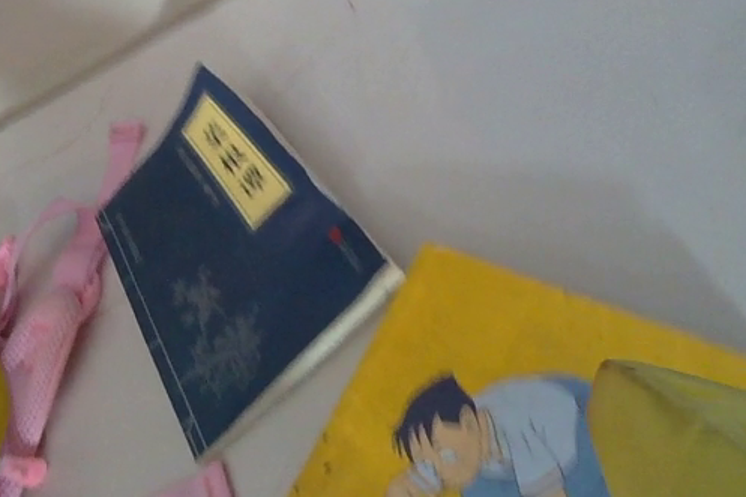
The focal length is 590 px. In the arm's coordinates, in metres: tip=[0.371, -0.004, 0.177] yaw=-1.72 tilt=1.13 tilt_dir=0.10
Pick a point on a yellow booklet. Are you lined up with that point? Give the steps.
Yellow booklet: pixel (458, 431)
Going straight down, the gripper lands at: (498, 492)
Error right in the picture ≈ -0.010 m
Error up in the picture ≈ 0.021 m
Picture right, in the arm's axes = (cos(yaw), sin(yaw)) = (cos(-1.72), sin(-1.72)) = (-0.149, -0.989)
Picture up, in the arm's axes = (-sin(yaw), cos(yaw)) = (0.989, -0.149)
Move = error right * picture right + error up * picture up = -0.010 * (-0.149, -0.989) + 0.021 * (0.989, -0.149) = (0.022, 0.007) m
New position = tip + move = (0.371, -0.004) + (0.022, 0.007) = (0.393, 0.003) m
Distance to move = sqrt(0.022^2 + 0.007^2) = 0.023 m
Lined up (within 0.02 m)? 0.023 >= 0.02, so no
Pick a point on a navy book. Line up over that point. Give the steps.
Navy book: pixel (251, 274)
Going straight down, the gripper lands at: (498, 492)
Error right in the picture ≈ -0.104 m
Error up in the picture ≈ 0.106 m
Picture right, in the arm's axes = (cos(yaw), sin(yaw)) = (cos(-1.72), sin(-1.72)) = (-0.149, -0.989)
Picture up, in the arm's axes = (-sin(yaw), cos(yaw)) = (0.989, -0.149)
Move = error right * picture right + error up * picture up = -0.104 * (-0.149, -0.989) + 0.106 * (0.989, -0.149) = (0.120, 0.087) m
New position = tip + move = (0.371, -0.004) + (0.120, 0.087) = (0.491, 0.083) m
Distance to move = sqrt(0.120^2 + 0.087^2) = 0.148 m
Lined up already (within 0.02 m)? 0.148 >= 0.02, so no
